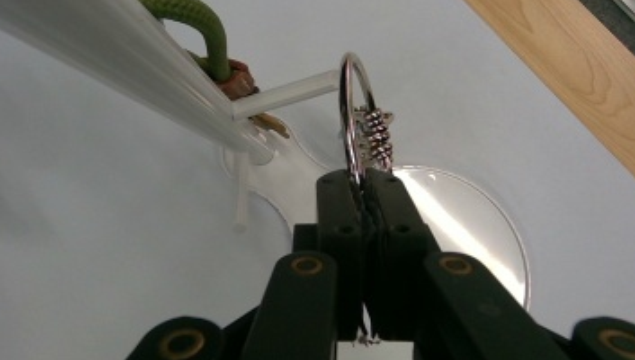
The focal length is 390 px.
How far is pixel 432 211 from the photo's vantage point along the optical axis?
0.285 m

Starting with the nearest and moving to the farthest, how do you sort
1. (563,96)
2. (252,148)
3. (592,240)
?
1. (252,148)
2. (592,240)
3. (563,96)

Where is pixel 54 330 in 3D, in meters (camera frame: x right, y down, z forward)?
(-0.199, 0.114, 0.298)

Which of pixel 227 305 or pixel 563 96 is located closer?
pixel 227 305

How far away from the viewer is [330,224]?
0.085 metres

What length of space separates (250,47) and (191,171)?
106mm

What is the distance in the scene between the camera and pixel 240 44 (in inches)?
11.89

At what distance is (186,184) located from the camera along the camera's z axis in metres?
0.299

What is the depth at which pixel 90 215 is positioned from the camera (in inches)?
11.83

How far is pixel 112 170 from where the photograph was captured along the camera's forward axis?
0.988 feet

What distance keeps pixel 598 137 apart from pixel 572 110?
0.098 feet

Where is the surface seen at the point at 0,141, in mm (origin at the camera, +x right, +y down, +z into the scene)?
(-246, -30, 305)

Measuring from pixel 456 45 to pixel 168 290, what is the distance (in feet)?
0.941

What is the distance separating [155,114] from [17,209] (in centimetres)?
13.0

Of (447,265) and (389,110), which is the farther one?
(389,110)

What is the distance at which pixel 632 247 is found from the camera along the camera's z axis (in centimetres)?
28.5

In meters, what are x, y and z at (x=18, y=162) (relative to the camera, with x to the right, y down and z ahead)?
(-0.231, -0.013, 0.304)

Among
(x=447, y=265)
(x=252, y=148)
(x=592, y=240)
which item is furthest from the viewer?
(x=592, y=240)

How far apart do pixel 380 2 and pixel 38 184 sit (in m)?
0.299

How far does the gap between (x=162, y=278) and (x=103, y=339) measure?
6.5cm

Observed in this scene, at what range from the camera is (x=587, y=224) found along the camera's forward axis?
0.287 meters

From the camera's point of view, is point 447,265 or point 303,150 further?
point 303,150

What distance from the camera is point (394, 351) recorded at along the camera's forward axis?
275mm
